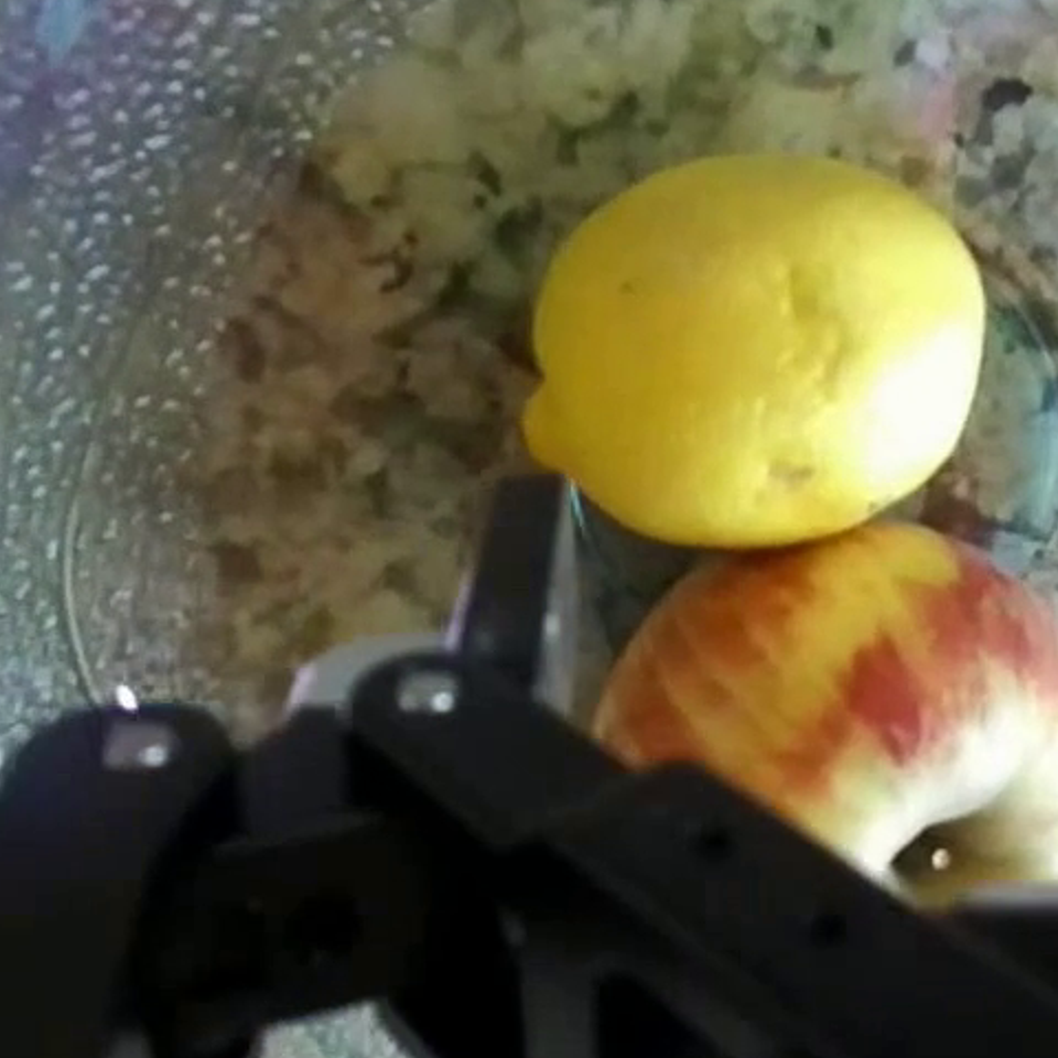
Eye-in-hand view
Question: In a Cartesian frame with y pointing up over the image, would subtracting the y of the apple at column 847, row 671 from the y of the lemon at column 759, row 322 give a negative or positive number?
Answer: positive

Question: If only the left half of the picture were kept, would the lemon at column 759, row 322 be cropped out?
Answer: yes

